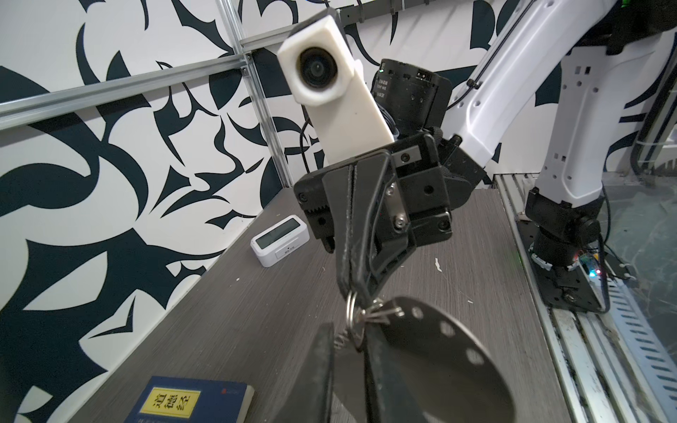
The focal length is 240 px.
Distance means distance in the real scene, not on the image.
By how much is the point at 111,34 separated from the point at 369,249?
656 mm

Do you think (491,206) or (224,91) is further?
(224,91)

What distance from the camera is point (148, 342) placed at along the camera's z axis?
474mm

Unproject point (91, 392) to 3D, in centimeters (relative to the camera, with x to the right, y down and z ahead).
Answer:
(-46.3, 32.2, 42.9)

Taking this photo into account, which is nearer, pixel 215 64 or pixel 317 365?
pixel 317 365

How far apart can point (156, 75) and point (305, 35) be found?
22.28 inches

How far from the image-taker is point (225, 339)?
0.445m

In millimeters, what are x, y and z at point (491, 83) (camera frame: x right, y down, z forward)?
(139, -108, 230)

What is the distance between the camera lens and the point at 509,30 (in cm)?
23.5

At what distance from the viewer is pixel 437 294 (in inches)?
17.22

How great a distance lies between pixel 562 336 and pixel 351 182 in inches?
16.70

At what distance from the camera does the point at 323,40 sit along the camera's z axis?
4.79 inches

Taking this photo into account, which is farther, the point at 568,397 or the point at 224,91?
the point at 224,91

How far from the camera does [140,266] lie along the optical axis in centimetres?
50.6

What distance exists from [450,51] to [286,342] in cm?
69.8

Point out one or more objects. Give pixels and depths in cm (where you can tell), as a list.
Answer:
- white clock (281, 240): 57.9 cm
- blue book (191, 400): 35.5 cm
- keyring (359, 324)

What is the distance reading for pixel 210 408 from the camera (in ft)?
1.123

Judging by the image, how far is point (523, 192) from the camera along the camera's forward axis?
0.620 m
